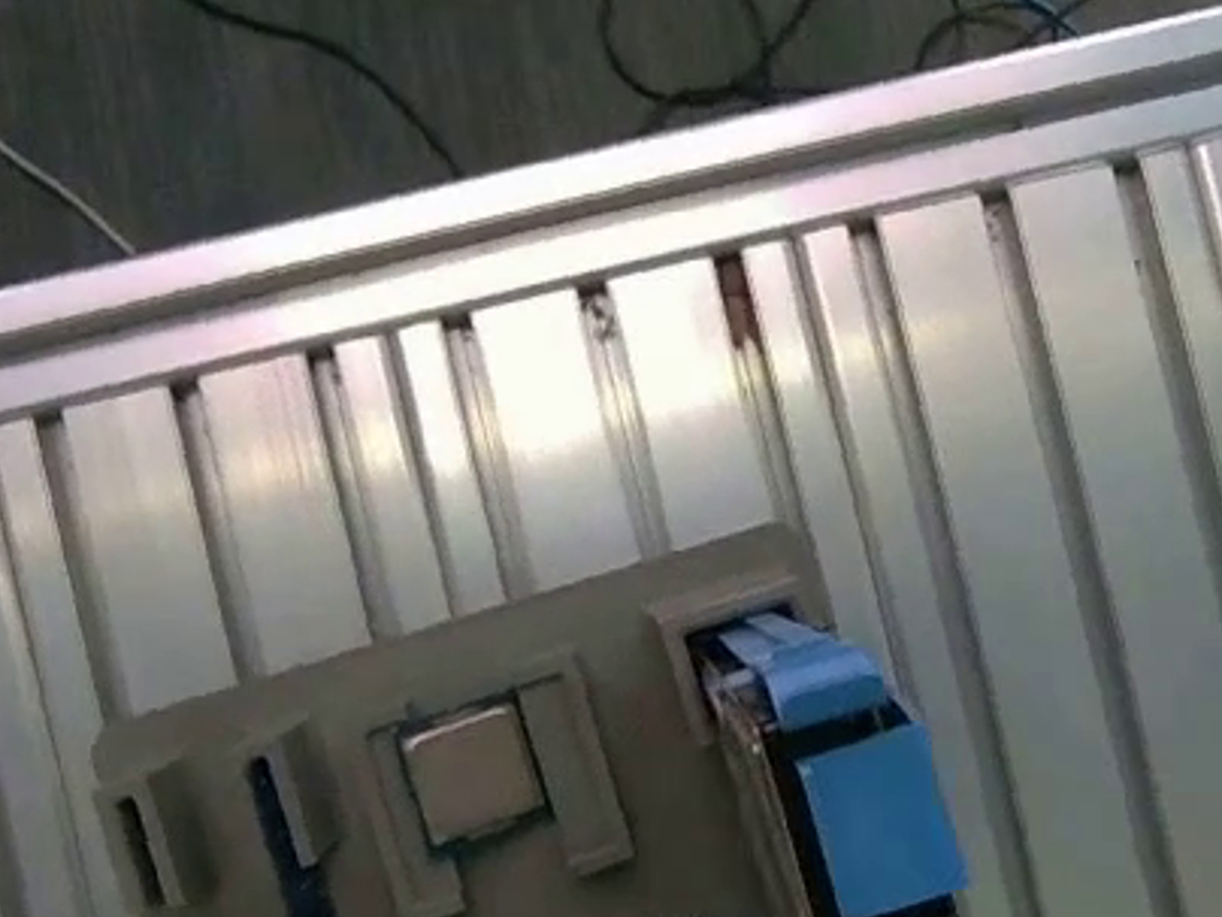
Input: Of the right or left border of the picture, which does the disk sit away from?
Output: left
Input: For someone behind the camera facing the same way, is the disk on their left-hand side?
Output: no
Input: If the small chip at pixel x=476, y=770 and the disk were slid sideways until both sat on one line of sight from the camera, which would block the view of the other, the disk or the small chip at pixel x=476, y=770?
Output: the disk
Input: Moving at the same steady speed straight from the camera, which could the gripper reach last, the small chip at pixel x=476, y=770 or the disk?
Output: the small chip
